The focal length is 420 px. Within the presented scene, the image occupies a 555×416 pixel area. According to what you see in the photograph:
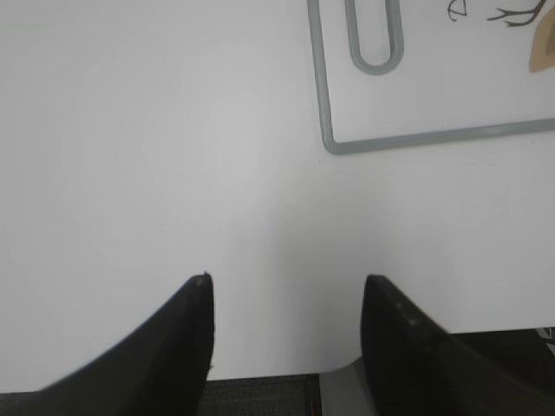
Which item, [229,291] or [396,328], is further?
[229,291]

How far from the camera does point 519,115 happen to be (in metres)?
0.325

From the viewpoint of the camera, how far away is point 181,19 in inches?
13.01

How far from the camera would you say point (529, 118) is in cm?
32.5

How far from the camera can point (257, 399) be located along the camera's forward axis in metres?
1.116

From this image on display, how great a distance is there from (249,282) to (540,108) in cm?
25.9

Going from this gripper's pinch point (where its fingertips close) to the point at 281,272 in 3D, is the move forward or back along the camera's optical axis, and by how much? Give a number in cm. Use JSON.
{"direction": "forward", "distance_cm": 21.5}

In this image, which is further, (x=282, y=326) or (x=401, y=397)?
(x=282, y=326)

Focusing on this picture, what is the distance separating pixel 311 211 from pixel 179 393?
252 millimetres

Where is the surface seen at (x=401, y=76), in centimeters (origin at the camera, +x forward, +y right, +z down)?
(32.5, 9.2, -9.0)

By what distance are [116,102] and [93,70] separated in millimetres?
30

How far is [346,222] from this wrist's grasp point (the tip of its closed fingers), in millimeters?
220

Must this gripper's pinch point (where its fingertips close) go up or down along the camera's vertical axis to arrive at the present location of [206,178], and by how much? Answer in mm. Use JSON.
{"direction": "up", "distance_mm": 46}

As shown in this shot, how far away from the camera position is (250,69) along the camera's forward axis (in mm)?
331

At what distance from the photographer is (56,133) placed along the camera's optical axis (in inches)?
13.16

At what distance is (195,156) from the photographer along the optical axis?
0.334 meters

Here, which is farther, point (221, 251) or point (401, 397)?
point (221, 251)

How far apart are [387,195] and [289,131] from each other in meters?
0.092

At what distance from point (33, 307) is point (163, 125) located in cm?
17.6

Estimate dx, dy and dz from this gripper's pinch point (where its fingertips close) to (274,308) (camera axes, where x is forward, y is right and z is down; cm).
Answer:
(21.6, -0.6, 5.6)

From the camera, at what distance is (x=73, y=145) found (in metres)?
0.334

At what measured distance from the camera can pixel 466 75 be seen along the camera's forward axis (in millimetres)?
324

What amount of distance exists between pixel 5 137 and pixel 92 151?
68 mm

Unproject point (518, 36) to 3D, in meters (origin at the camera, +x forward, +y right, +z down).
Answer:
(0.322, 0.179, -0.119)

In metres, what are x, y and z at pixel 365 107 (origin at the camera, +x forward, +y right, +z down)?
(0.326, 0.066, -0.068)
